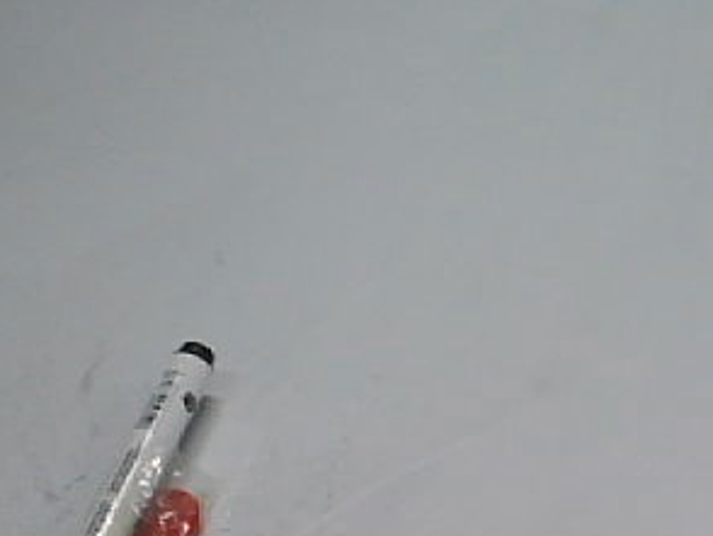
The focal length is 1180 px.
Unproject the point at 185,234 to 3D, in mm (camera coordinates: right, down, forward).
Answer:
(-70, -14, 513)

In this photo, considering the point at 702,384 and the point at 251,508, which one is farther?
the point at 251,508

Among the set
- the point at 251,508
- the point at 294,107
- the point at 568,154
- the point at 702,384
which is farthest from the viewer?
the point at 294,107

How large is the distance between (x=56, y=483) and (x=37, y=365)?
0.215ft

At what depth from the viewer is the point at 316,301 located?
1.484ft

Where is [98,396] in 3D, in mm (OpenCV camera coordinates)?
(-96, 49, 463)

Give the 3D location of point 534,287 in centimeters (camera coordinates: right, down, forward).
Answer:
(6.2, 0.6, 41.3)

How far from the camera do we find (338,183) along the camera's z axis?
0.499 m

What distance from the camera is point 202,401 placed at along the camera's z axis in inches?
17.38

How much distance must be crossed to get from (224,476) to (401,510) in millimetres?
72

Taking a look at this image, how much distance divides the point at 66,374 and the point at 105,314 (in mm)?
30

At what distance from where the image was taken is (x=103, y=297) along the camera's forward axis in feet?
1.655

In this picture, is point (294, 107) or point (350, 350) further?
point (294, 107)

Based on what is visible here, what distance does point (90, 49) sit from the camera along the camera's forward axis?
0.650 meters

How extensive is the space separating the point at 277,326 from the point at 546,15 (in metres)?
0.190

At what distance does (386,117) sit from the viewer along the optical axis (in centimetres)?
51.7

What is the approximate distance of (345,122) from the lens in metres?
0.526

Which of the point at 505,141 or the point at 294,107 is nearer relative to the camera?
the point at 505,141

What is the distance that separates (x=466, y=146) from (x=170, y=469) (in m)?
0.173

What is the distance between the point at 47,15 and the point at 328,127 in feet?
0.773

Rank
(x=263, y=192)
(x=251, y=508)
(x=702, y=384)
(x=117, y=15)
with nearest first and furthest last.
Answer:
(x=702, y=384)
(x=251, y=508)
(x=263, y=192)
(x=117, y=15)

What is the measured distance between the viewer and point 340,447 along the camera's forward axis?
0.396 metres

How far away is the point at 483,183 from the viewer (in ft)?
1.522
